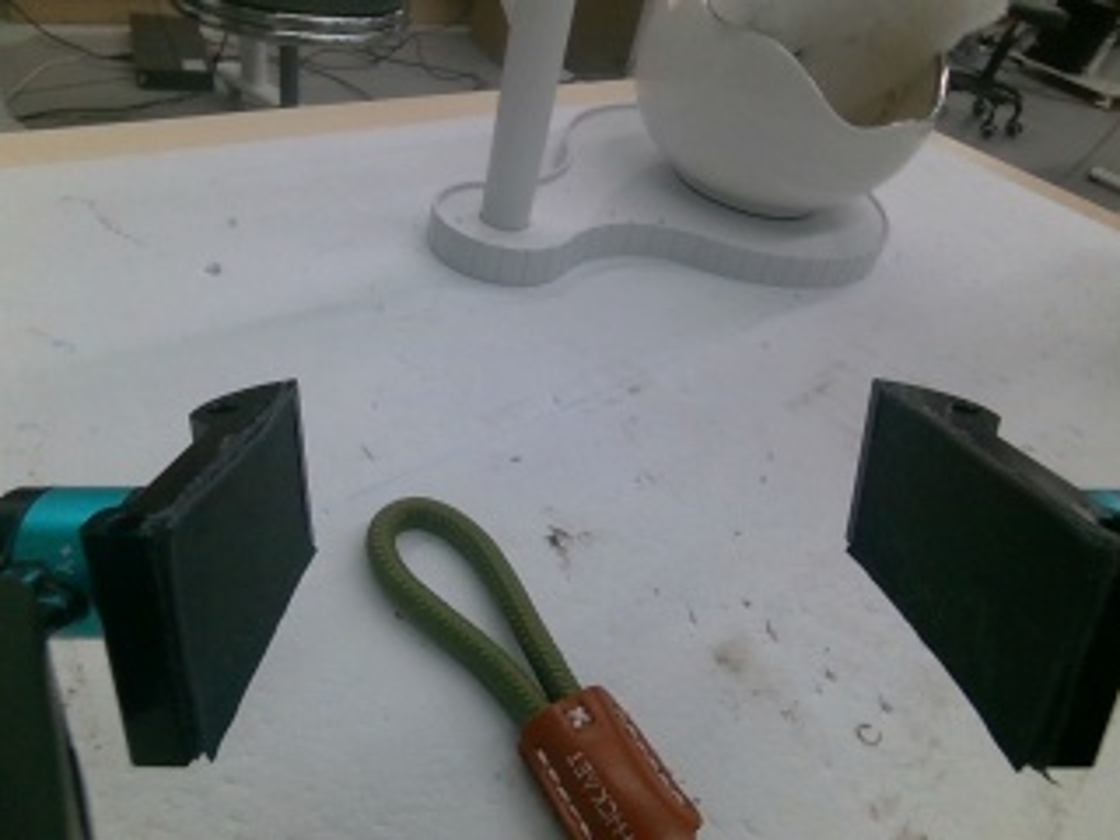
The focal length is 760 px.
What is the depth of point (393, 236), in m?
0.300
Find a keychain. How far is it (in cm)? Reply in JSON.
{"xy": [614, 796], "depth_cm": 13.8}
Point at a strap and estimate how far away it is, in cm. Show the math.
Position in the image: (414, 516)
Opposite edges: (437, 642), (509, 570)
Size in pixels = √((509 - 437)² + (642 - 570)²) = 102 px
True size ≈ 2.4 cm
Depth = focal length × true size / size in pixels = 760 × 2.4 / 102 = 17.9 cm
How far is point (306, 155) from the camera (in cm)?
33.9
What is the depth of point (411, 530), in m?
0.192
